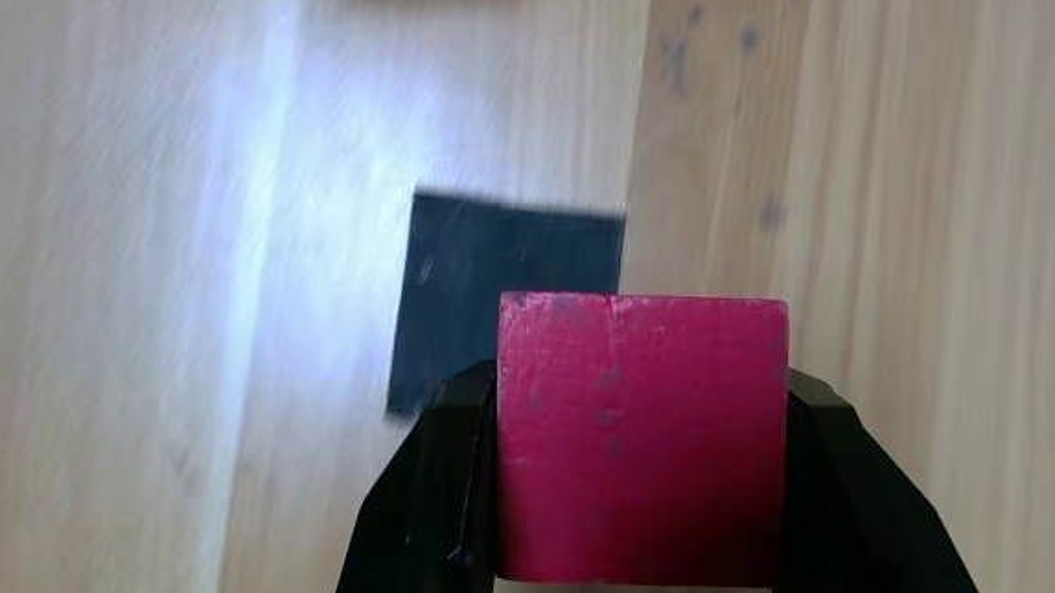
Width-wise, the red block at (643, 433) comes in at 3.8cm.
